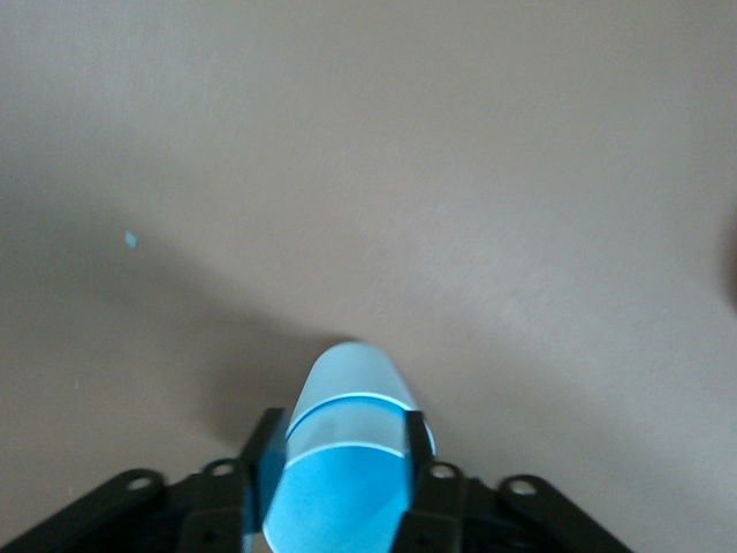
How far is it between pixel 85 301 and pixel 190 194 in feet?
0.292

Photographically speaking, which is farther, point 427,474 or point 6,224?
point 6,224

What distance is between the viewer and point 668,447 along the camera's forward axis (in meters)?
0.344

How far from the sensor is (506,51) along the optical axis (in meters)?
0.282

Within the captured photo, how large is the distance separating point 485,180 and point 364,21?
122mm

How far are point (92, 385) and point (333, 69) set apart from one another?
241mm

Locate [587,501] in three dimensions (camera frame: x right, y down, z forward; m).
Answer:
(0.166, 0.169, 0.339)

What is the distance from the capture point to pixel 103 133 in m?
0.252

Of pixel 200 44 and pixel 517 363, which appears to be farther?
pixel 517 363

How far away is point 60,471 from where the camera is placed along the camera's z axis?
0.274 metres

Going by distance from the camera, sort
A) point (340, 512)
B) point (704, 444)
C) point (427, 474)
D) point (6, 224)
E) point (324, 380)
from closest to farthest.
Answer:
point (427, 474)
point (340, 512)
point (324, 380)
point (6, 224)
point (704, 444)

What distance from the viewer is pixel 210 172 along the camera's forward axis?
264 millimetres

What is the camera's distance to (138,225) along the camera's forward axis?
262mm

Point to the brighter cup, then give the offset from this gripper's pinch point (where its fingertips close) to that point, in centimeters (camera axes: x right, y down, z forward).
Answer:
(344, 512), offset (0.0, 2.3, -0.1)

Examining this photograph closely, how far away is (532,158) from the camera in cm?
29.5

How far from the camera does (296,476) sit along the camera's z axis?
6.26 inches

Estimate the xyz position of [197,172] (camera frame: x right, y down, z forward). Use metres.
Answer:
(-0.103, -0.065, 0.263)

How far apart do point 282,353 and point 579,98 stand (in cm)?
25.8
